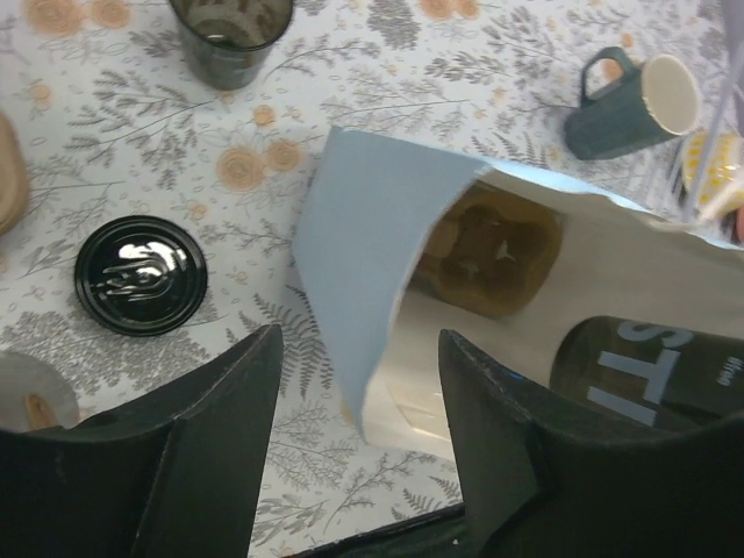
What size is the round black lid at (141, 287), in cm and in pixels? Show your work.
True span ≈ 8.8 cm
Opposite edges: (141, 216), (141, 335)
Span in pixels = 335 − 216 = 119 px
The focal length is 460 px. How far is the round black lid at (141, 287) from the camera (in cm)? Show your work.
Distance = focal length × true span / span in pixels = 460 × 8.8 / 119 = 34.0 cm
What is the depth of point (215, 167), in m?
0.390
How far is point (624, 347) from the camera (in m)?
0.234
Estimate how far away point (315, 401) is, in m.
0.406
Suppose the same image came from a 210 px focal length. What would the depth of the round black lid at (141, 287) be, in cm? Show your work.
Distance = focal length × true span / span in pixels = 210 × 8.8 / 119 = 15.5 cm
